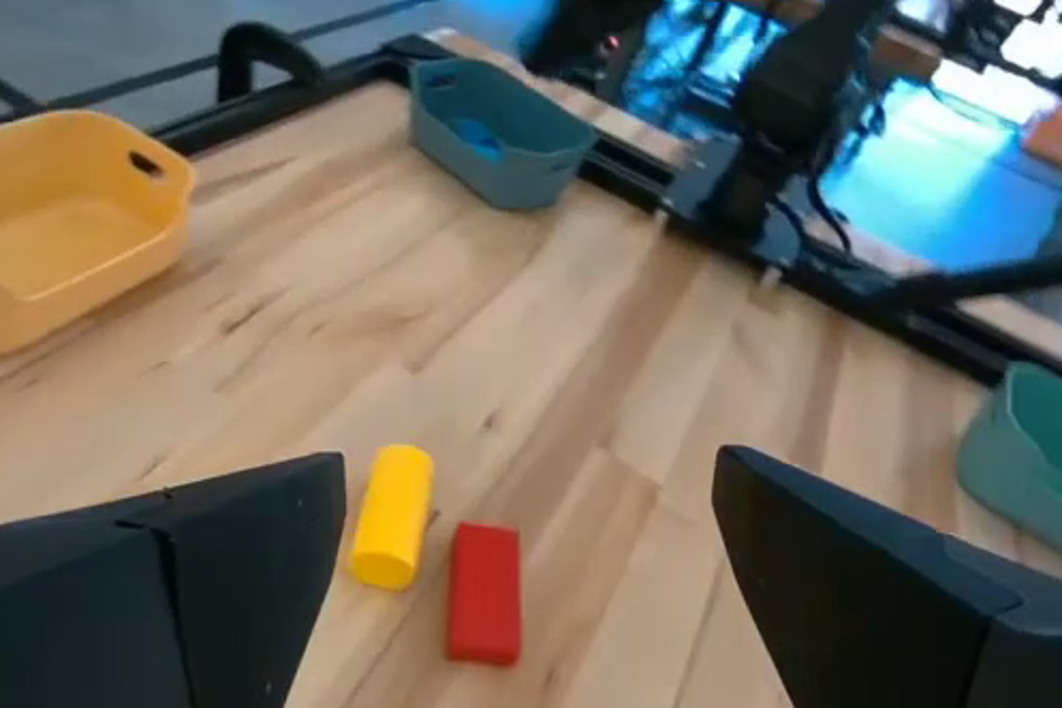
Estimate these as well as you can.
the red bar at pixel (483, 591) observed depth:
307 mm
approx. length of the red bar at pixel (483, 591):
61 mm
the red bar at pixel (483, 591) measured width:
32 mm
real distance the yellow bar at pixel (394, 514) to the red bar at pixel (483, 591):
52 mm
